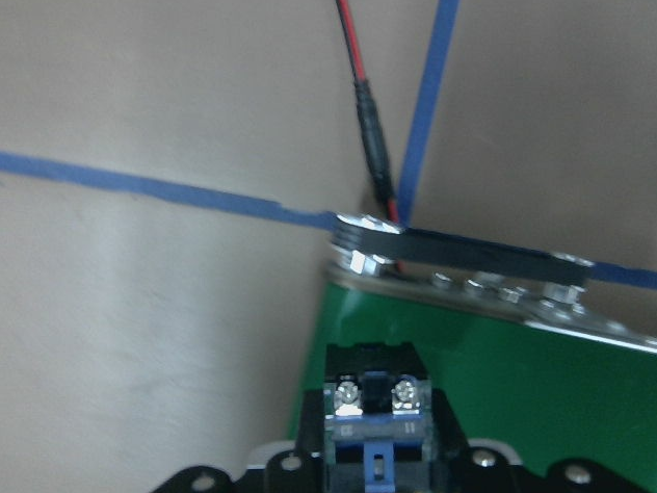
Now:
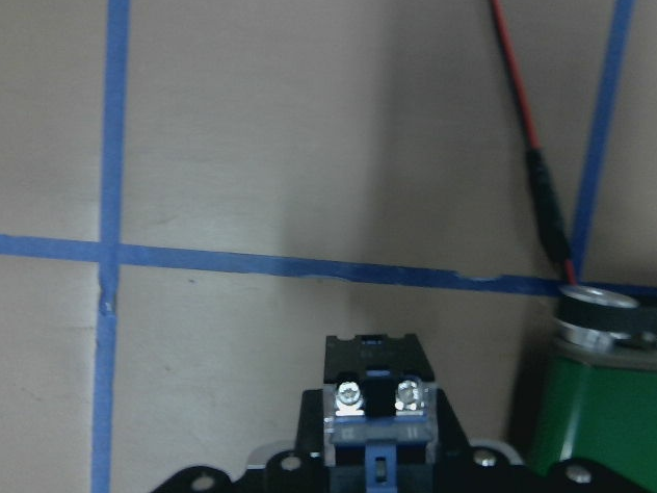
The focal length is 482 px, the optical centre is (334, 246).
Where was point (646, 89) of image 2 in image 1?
[486, 28]
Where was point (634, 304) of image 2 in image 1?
[399, 231]
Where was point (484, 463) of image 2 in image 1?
on the gripper
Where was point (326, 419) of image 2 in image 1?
moved
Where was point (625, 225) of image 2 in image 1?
[458, 170]
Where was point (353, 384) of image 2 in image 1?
moved
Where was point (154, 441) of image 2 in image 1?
out of view
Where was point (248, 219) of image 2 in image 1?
[59, 127]
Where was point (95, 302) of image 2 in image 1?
out of view
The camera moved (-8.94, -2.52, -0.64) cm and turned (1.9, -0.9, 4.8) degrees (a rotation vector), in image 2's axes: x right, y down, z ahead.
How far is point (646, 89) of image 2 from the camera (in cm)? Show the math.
Match in image 1: (486, 28)
Lens distortion: small
Corrected for the turn = (486, 28) rotated by (-1.9, 0.9, -4.8) degrees = (474, 34)
Shift in x = 474 - 646 = -172 px
Pixels from centre = 474 - 334 = 140 px
Depth = (focal length * move right - pixels from centre * move ahead) / shift = (482 * (-8.94) - 140 * (-0.64)) / (-172) = (-4309.08 - (-89.6)) / (-172) = -4219.48 / (-172) = 24.5 cm
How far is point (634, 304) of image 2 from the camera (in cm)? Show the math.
Match in image 1: (399, 231)
Lens distortion: small
Corrected for the turn = (399, 231) rotated by (-1.9, 0.9, -4.8) degrees = (406, 241)
Shift in x = 406 - 634 = -228 px
Pixels from centre = 406 - 334 = 72 px
Depth = (focal length * move right - pixels from centre * move ahead) / shift = (482 * (-8.94) - 72 * (-0.64)) / (-228) = (-4309.08 - (-46.08)) / (-228) = -4263 / (-228) = 18.7 cm
